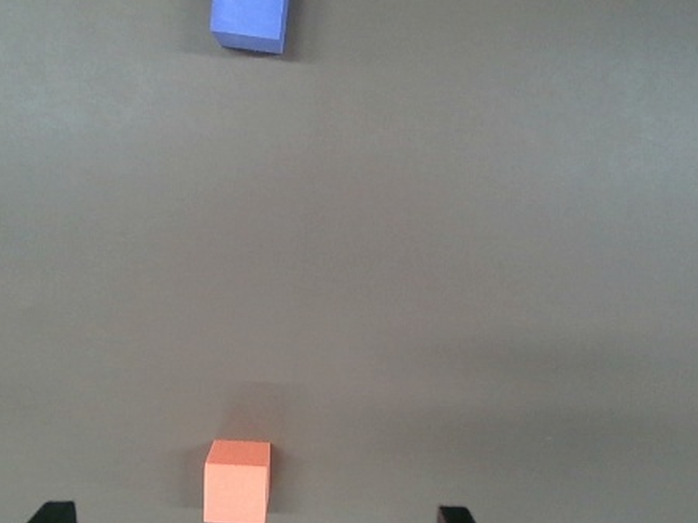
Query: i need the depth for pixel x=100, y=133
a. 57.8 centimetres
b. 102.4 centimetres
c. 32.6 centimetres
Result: a
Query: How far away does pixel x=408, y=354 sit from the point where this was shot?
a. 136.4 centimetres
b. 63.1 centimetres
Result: b
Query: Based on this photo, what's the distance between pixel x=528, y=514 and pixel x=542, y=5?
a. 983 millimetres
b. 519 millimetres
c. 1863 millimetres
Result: b
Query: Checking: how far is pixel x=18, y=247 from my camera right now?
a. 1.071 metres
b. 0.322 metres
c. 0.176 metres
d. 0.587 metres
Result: d
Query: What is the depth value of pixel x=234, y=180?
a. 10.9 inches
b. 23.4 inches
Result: b
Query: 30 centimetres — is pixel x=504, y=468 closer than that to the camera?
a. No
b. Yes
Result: a
